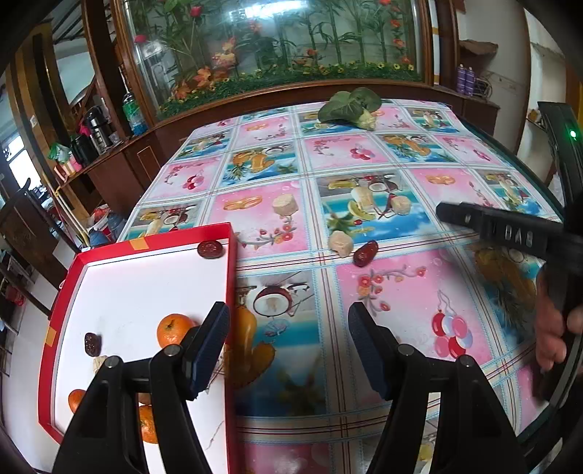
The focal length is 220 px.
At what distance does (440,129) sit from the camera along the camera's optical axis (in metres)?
0.395

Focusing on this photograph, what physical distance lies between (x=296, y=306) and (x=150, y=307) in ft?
0.479

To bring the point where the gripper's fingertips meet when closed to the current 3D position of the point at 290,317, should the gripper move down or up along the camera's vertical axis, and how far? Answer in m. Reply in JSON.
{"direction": "down", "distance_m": 0.023}

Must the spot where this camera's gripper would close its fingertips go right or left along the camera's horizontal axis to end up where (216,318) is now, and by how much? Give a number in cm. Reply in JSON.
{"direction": "left", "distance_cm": 3.4}

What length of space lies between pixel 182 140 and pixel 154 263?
1.279 m

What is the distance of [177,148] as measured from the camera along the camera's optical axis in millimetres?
1212

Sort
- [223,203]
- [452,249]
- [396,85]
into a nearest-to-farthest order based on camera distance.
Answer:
[452,249]
[223,203]
[396,85]

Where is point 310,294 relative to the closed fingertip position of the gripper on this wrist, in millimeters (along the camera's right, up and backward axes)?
(18, -6, -57)

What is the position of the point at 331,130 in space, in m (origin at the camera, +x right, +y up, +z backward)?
(0.088, 0.241, -0.419)

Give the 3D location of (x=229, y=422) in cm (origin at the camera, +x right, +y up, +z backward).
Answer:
(-3.8, -11.2, -10.7)

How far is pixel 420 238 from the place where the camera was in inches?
8.16

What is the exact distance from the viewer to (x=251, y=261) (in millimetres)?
223

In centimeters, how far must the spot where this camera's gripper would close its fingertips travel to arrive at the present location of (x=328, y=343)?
5.6

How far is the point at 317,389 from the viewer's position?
0.135 m

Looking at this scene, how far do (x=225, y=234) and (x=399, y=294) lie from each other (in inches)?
6.99

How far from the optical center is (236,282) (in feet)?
0.685

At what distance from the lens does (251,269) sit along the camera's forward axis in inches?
8.50

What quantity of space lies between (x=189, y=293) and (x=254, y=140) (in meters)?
0.360

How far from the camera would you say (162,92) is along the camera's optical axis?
99.0 centimetres

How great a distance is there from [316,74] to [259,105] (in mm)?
388

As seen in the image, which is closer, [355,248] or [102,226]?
[355,248]

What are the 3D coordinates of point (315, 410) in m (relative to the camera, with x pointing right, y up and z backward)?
(0.018, -0.113, -0.124)

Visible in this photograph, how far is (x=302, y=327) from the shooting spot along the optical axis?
169 millimetres

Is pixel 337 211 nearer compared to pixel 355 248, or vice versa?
pixel 355 248

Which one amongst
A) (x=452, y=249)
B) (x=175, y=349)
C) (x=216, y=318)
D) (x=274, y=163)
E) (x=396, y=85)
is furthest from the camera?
(x=396, y=85)

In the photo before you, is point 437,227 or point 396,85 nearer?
point 437,227

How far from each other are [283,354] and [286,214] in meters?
0.157
